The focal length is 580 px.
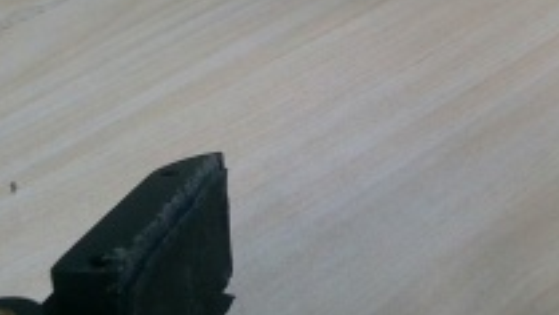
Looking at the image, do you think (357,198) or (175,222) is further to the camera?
(357,198)

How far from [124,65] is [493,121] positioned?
4.46 inches

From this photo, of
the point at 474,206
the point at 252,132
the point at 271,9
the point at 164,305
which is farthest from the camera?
the point at 271,9

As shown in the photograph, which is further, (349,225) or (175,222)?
(349,225)

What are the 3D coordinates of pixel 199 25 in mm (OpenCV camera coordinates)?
(-25, -43, 194)

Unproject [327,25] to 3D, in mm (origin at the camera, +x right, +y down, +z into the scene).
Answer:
(16, -43, 189)

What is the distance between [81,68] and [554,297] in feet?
0.496

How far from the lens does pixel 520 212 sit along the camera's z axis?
0.480 ft

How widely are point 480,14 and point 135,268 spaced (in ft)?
0.504

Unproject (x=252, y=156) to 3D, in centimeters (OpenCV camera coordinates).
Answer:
(-0.7, 0.0, 16.5)

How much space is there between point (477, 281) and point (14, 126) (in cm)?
13.5

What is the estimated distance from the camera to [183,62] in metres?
0.186

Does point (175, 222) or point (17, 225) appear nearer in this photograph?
point (175, 222)

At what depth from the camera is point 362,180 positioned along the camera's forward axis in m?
0.157

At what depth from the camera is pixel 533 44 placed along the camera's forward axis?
176 millimetres

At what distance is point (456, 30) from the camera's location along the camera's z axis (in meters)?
0.182

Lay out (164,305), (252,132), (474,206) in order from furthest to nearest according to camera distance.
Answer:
(252,132)
(474,206)
(164,305)

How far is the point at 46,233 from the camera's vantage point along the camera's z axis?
16.0 cm

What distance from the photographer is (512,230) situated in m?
0.144

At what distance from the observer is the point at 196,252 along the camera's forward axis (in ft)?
0.284

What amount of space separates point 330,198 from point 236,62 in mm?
56

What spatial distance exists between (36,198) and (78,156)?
1.5cm

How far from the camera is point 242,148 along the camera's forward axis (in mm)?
167
